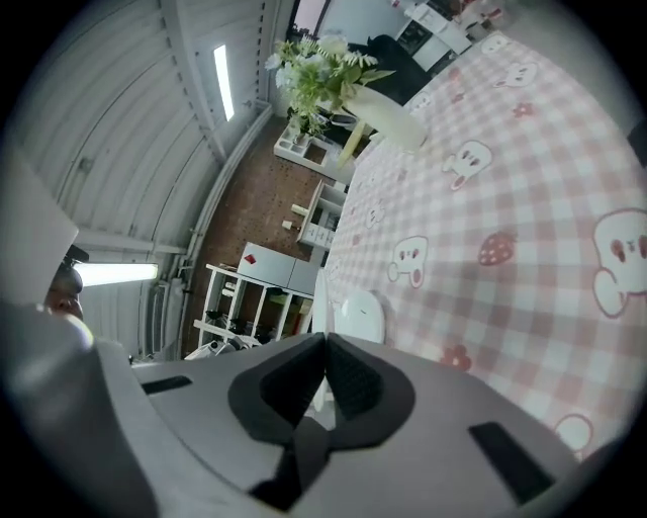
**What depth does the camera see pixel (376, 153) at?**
Roughly 0.48 m from the viewpoint.

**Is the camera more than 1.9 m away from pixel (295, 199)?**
Yes.

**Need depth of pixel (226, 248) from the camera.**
About 2.67 m from the camera.

